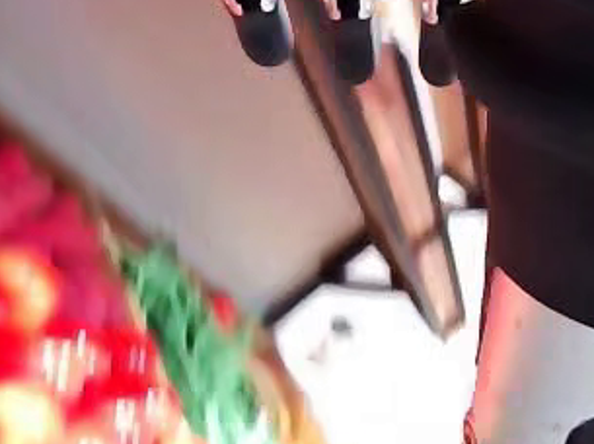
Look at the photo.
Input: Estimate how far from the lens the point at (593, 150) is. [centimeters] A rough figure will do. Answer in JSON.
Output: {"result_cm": 6}
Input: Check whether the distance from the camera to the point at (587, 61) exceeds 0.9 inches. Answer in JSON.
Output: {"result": true}
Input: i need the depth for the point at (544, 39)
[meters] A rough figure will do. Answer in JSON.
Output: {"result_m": 0.06}
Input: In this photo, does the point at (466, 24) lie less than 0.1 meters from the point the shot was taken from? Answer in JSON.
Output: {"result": true}
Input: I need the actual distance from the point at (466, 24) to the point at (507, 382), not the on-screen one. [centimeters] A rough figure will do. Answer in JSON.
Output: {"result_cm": 5}
